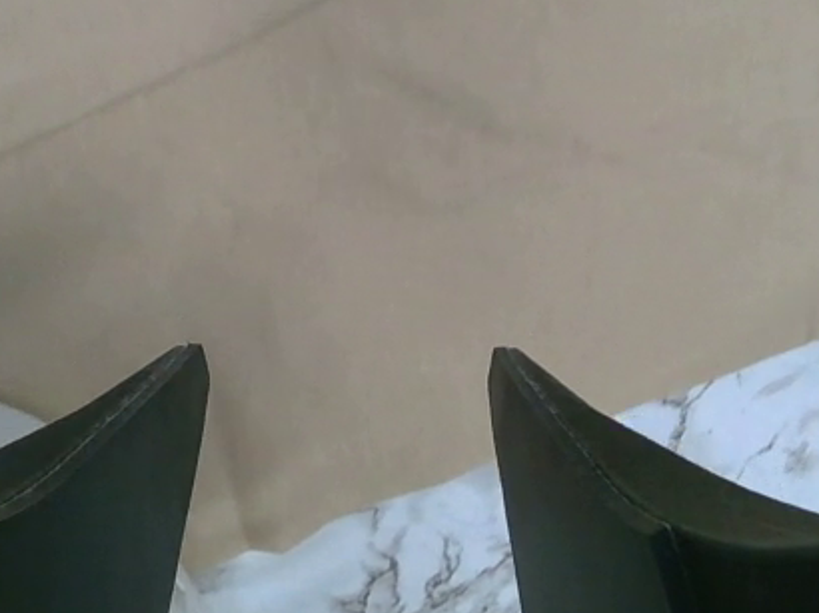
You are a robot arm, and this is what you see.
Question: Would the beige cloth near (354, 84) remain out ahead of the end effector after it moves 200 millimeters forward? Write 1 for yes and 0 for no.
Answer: 0

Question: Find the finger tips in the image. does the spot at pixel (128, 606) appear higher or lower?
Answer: lower

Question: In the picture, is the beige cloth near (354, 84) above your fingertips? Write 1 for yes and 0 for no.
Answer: 1

